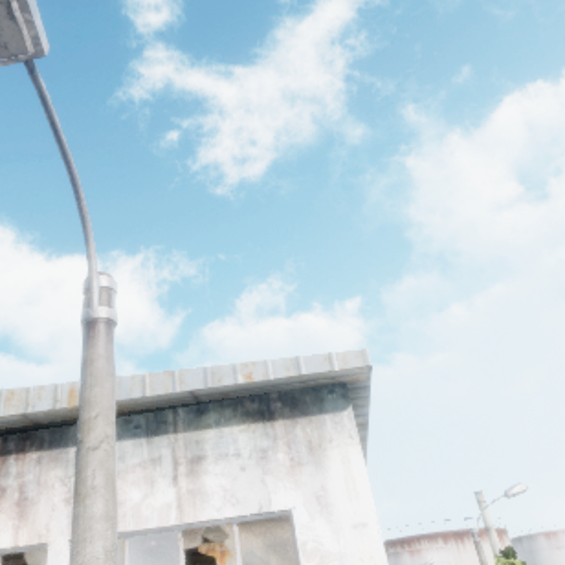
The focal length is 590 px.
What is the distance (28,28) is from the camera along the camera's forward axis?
3656 millimetres

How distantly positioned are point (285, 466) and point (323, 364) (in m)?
1.79

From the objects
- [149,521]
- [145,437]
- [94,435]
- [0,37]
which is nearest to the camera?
[0,37]

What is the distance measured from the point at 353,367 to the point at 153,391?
3.45 m

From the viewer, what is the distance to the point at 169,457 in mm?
10375

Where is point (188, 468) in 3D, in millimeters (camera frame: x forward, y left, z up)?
(10266, 1691, -3116)

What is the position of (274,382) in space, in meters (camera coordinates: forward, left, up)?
(10.37, 0.23, -1.66)

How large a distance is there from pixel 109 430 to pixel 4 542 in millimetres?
7526

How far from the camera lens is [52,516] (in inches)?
397

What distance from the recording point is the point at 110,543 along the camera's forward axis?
3833mm

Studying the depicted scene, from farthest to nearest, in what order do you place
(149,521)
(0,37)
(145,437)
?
(145,437)
(149,521)
(0,37)

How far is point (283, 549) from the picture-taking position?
99.3 ft

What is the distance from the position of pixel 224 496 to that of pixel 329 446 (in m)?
1.90

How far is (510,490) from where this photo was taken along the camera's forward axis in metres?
24.9

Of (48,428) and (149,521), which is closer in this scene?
(149,521)

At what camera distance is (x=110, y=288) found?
15.5ft

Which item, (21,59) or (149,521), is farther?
(149,521)

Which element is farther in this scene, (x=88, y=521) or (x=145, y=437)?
(x=145, y=437)

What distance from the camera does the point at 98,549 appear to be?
376 centimetres

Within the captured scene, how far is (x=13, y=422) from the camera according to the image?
10.7 metres

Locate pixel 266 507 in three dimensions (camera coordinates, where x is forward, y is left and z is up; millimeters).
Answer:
(9901, 342, -3544)

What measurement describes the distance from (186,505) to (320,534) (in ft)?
7.18

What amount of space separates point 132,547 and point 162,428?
7.80 m
